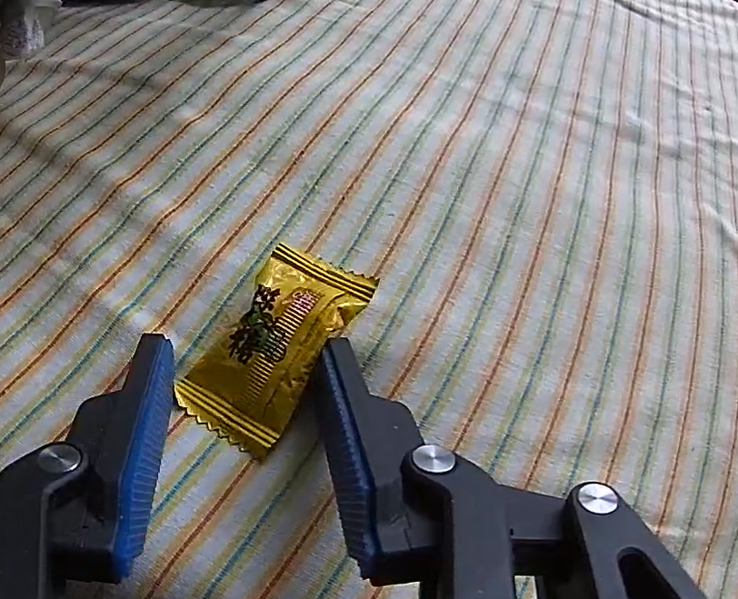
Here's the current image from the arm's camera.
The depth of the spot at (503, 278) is 14.9 cm.
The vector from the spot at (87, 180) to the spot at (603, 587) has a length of 16.1 cm.
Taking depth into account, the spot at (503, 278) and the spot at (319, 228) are 5.2 cm apart.
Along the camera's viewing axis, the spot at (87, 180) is 14.8 cm out.
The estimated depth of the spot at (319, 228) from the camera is 15.1 cm.
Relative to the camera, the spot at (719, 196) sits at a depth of 18.0 cm.
